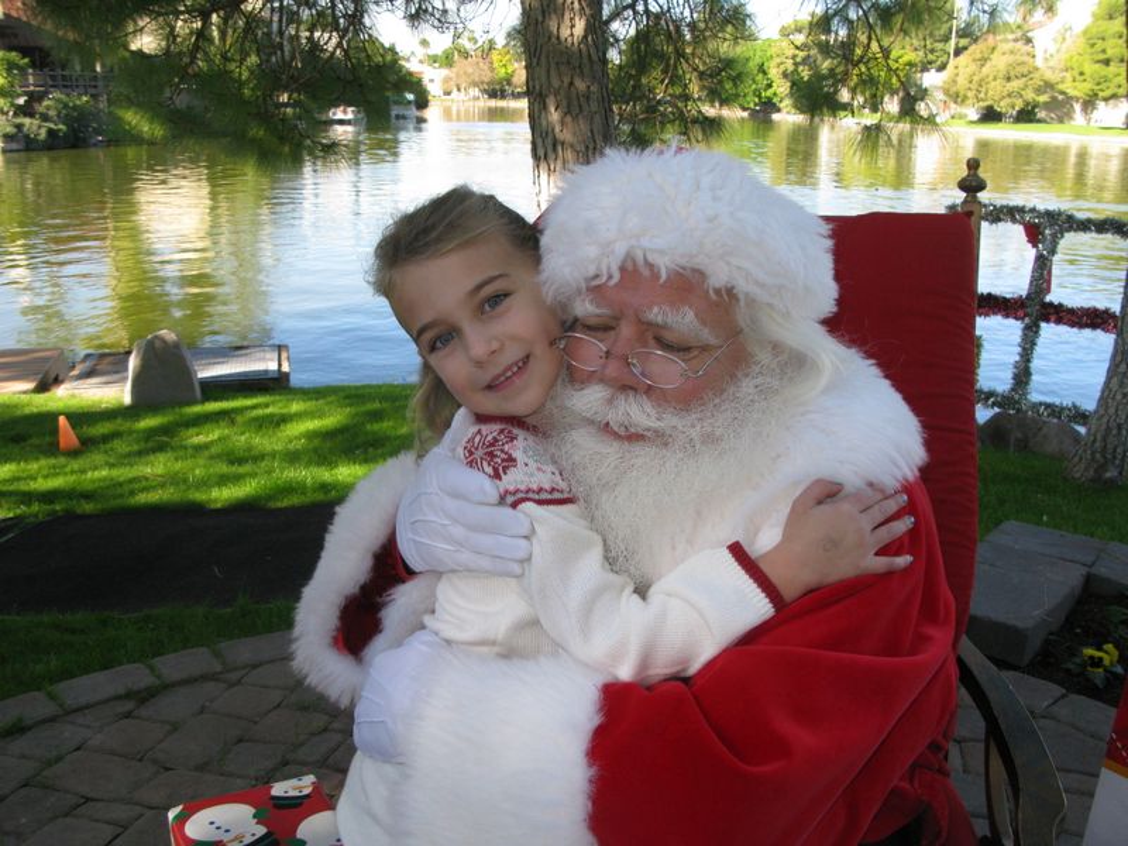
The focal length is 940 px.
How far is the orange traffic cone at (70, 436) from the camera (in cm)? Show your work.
Endpoints: (63, 414), (71, 452)
Physical size ≈ 26.9 cm
Size in pixels = √((71 - 63)² + (452 - 414)²) = 39 px
Depth = focal length · physical size / size in pixels = 940 · 26.9 / 39 = 648.4 cm
